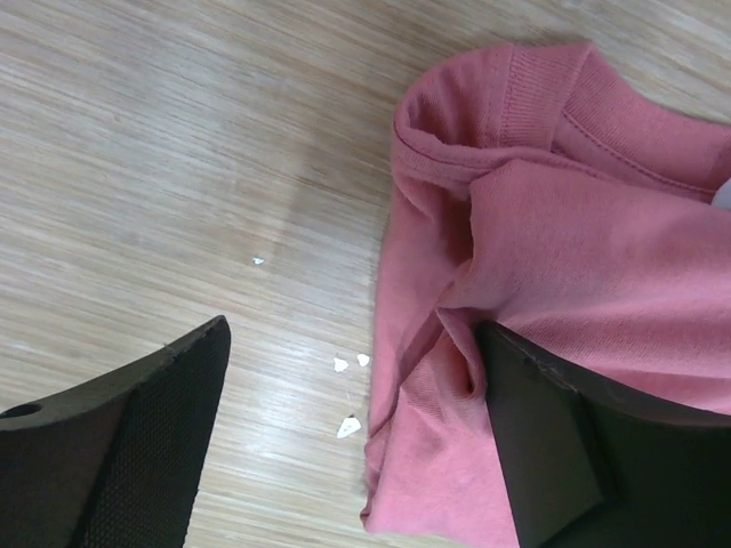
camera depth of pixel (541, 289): 13 cm
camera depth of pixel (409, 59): 13 cm
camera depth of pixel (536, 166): 13 cm
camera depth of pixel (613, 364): 15 cm
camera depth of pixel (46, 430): 6 cm
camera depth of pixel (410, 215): 15 cm
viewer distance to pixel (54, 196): 16 cm
